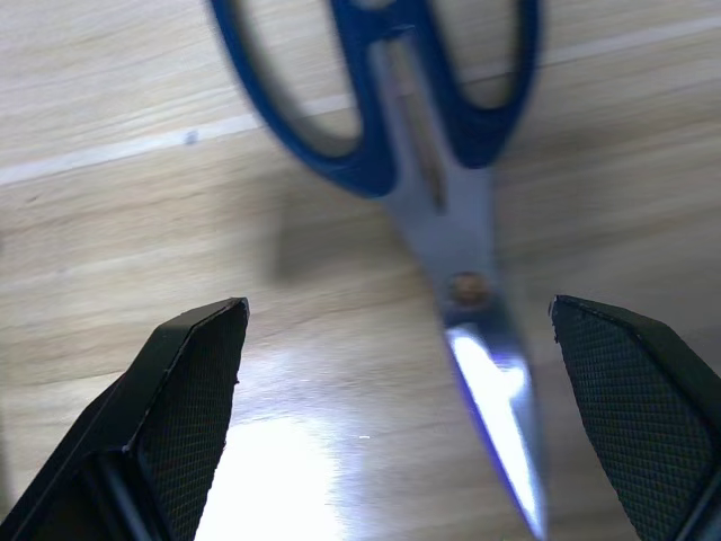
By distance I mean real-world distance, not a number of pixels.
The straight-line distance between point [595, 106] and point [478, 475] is 10.2 cm.
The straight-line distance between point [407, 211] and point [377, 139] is 2.0 cm.
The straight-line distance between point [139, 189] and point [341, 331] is 6.8 cm.
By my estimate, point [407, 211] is 11.5 cm from the camera.
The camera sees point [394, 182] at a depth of 11.5 cm.
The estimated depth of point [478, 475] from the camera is 11.7 cm.
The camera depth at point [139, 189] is 12.1 cm.
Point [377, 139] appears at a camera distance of 11.4 cm.
